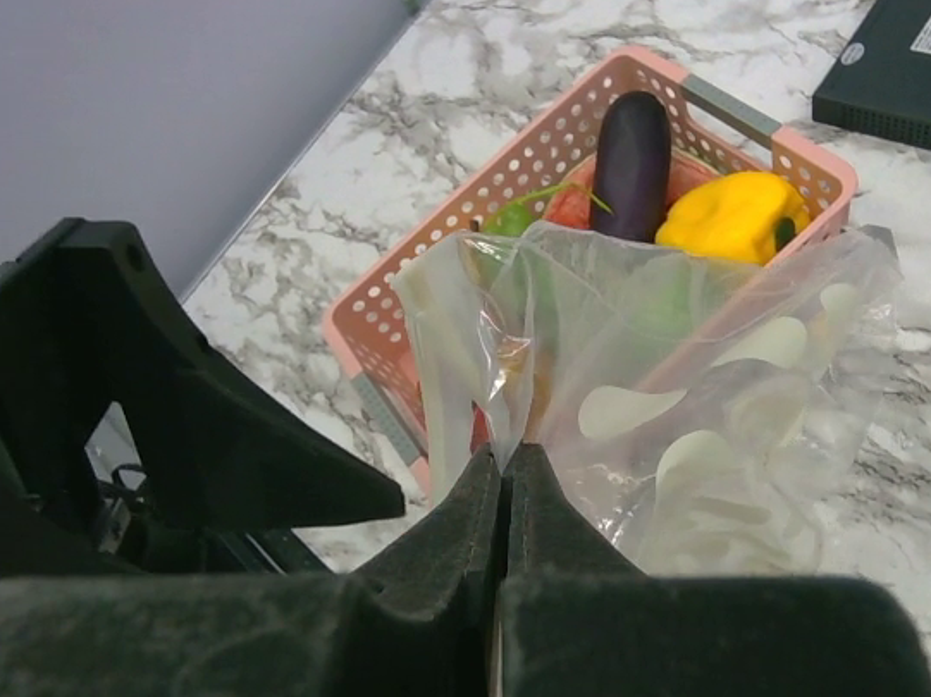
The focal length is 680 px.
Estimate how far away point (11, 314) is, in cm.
14.8
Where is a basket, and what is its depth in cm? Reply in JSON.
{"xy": [363, 322], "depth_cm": 48.6}
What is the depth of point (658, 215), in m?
0.45
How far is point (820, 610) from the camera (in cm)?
3.2
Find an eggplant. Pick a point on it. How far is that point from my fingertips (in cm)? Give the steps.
Where the fingertips would meet: pixel (517, 460), depth ≈ 14.9 cm
Eggplant: pixel (635, 138), depth ≈ 43.8 cm
Ahead = object depth - fingertip depth = 43.8 - 14.9 = 28.9 cm
Right of the fingertips ≈ 6.5 cm
Down from the fingertips ≈ -17.1 cm
Straight-line distance = √(ahead² + right² + down²) = √(28.9² + 6.5² + (-17.1)²) = 34.2 cm
